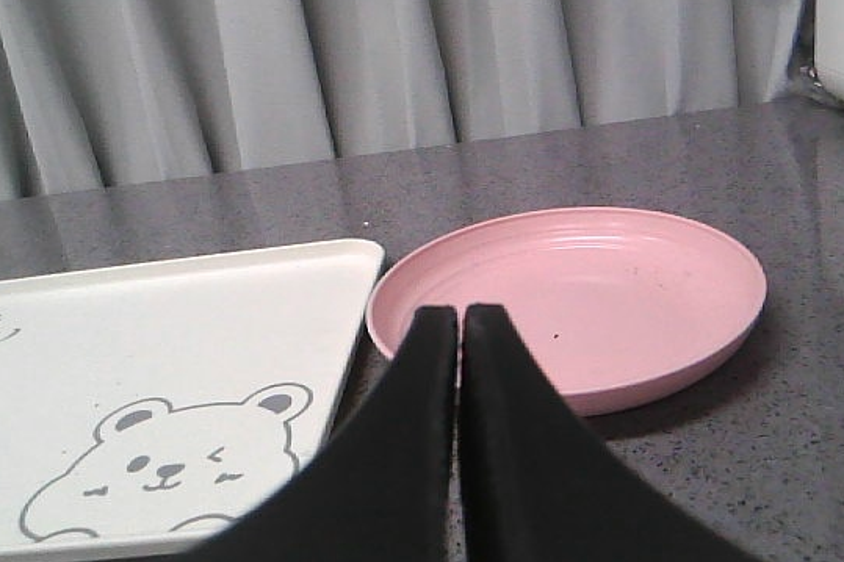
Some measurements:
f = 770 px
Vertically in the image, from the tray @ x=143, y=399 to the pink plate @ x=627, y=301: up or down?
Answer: up
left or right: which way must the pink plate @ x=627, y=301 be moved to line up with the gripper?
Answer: left
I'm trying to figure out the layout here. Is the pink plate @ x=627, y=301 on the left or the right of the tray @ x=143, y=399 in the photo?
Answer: right
